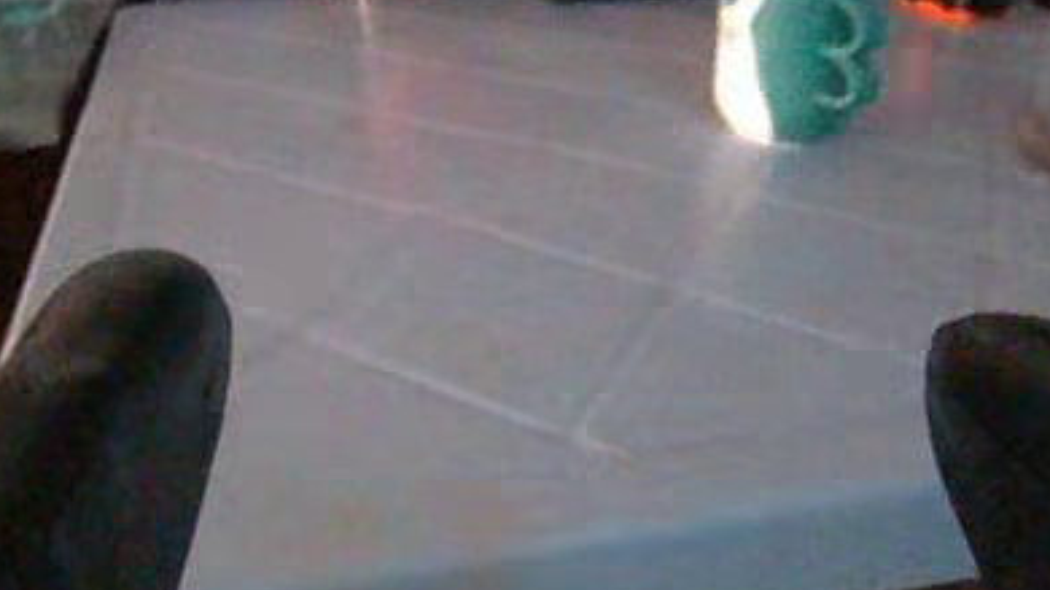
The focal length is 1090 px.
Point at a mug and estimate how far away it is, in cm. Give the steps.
Pixel: (803, 33)
Edge pixels: (719, 37), (880, 47)
Span in the image = √((880 − 719)² + (47 − 37)²) = 161 px
Real span ≈ 7.7 cm
Distance from the camera = focal length × real span ÷ span in the image = 1090 × 7.7 ÷ 161 = 52.1 cm
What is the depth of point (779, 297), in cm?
40.2
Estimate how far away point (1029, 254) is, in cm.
43.9
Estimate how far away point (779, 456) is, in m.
0.312
